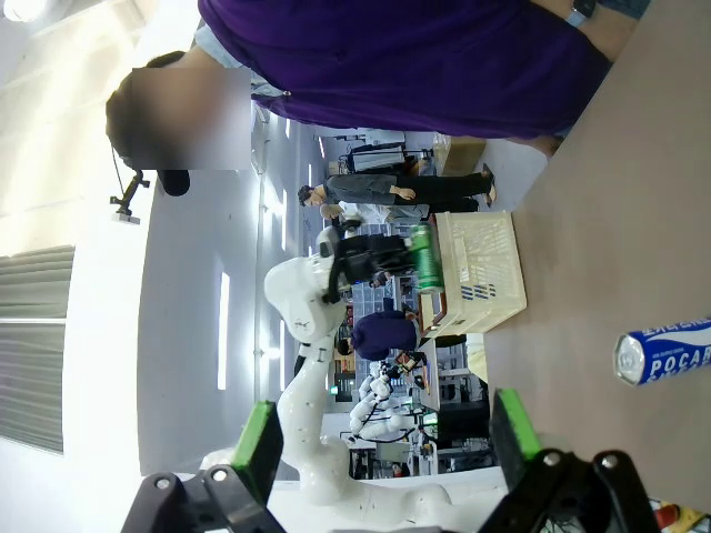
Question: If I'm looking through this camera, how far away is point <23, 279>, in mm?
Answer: 2117 mm, roughly.

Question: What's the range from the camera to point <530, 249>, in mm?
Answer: About 841 mm.

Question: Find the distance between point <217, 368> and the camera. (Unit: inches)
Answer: Point <217, 368> sits about 108.6 in away.

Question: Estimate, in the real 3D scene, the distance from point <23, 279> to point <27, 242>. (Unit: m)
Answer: Around 0.277 m.

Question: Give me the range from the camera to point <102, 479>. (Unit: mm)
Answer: 1706 mm, roughly.

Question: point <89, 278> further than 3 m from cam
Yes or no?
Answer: no

